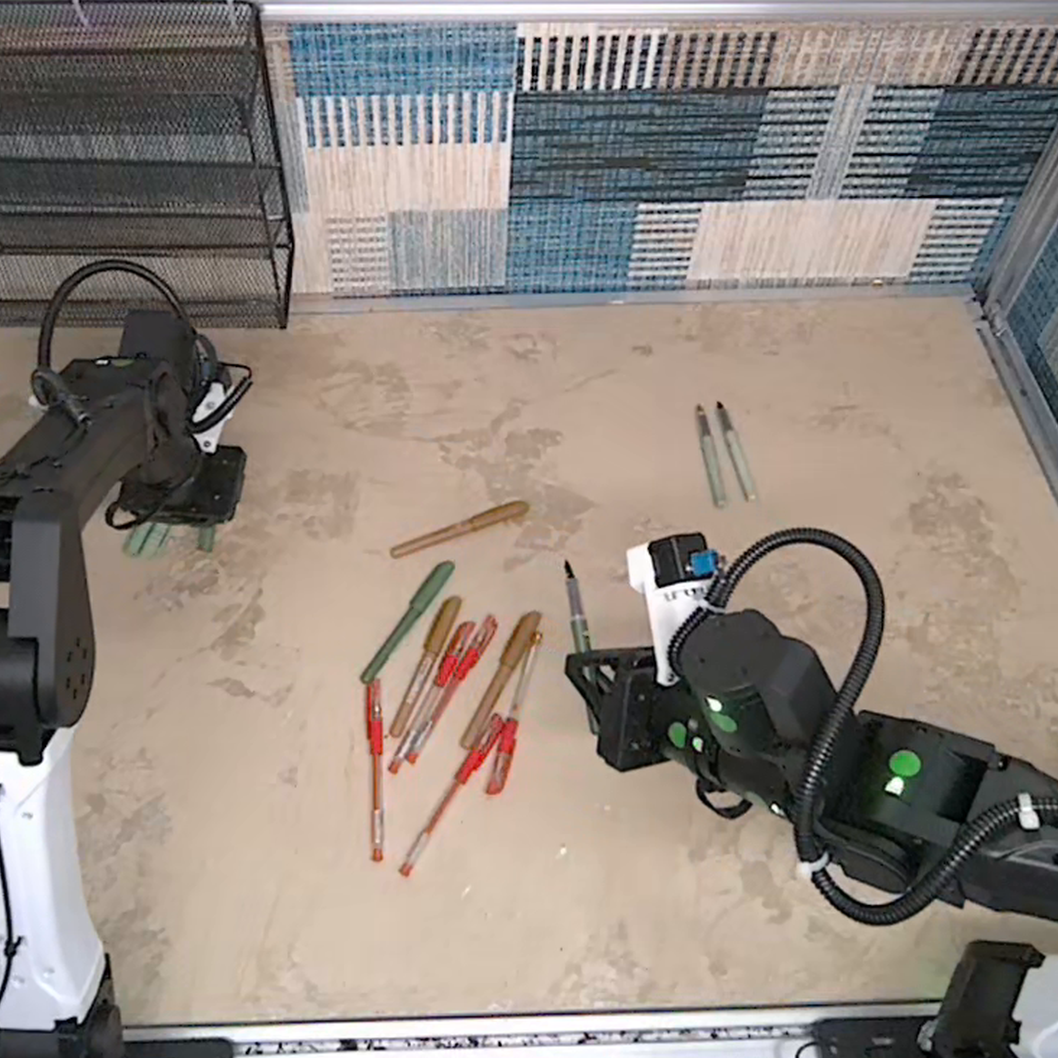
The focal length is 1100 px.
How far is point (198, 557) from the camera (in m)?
1.023
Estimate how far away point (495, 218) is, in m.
1.186
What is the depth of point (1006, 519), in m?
1.043
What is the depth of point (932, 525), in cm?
104.0
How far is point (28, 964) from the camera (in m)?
0.625
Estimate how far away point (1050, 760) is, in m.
0.892
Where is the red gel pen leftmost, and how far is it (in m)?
(373, 710), 0.921 m
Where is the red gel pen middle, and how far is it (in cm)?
(483, 636), 96.2 cm
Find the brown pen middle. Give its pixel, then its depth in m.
(445, 616), 0.974 m
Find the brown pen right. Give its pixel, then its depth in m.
(528, 626), 0.967 m
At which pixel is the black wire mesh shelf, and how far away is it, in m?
(156, 135), 1.102 m
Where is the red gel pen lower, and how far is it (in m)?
(476, 759), 0.894 m
